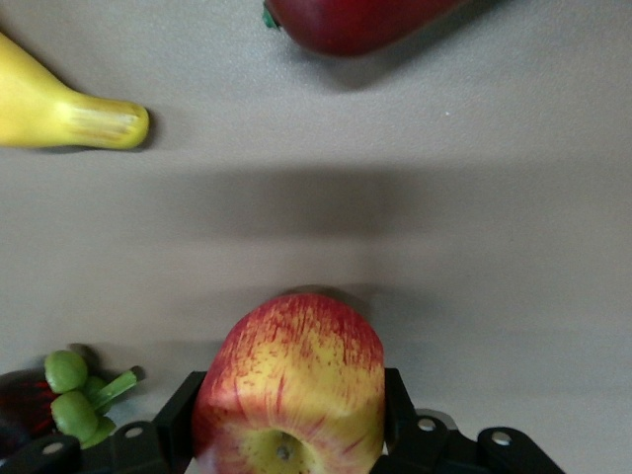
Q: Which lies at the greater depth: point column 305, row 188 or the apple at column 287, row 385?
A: Point column 305, row 188.
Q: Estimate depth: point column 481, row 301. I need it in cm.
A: About 16.5 cm.
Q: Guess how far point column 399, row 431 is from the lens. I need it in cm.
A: About 11.5 cm.
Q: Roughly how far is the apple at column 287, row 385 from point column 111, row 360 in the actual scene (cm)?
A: About 11.8 cm.
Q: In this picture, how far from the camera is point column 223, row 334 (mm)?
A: About 178 mm.
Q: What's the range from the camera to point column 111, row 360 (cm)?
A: About 18.7 cm.
